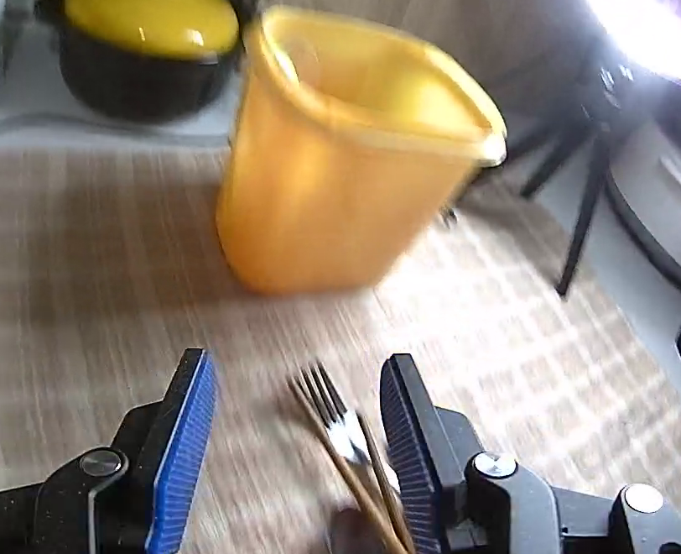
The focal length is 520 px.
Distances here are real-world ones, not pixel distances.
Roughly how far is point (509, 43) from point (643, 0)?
13.29 inches

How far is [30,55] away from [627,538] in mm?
514

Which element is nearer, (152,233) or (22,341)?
(22,341)

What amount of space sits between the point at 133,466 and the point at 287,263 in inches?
8.82

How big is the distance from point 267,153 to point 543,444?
0.266m

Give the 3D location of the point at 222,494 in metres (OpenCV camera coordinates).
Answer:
(-0.055, 0.106, 0.231)

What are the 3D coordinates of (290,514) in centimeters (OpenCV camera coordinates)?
(-2.3, 11.9, 23.9)

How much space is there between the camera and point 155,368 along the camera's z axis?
25.9cm

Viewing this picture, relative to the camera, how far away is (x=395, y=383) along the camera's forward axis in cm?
10.7

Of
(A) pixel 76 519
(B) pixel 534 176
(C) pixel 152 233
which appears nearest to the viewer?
(A) pixel 76 519

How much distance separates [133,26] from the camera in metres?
0.310

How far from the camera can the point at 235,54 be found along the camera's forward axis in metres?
0.368

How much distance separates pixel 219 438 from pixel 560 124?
0.361 meters

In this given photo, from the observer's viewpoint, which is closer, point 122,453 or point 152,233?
point 122,453

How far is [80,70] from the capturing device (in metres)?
0.327

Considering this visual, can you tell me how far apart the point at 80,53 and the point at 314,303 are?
24.6 centimetres

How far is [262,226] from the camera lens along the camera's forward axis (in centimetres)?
28.0

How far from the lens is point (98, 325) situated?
259 millimetres

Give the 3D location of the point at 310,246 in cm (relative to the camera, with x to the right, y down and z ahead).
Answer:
(-1.7, -1.7, 28.9)

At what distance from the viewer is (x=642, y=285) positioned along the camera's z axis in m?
0.550

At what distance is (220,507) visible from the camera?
22.7 cm

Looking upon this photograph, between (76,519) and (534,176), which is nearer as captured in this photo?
(76,519)

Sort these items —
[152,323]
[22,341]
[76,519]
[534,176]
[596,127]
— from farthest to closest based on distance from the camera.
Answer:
[534,176] > [596,127] > [152,323] > [22,341] > [76,519]
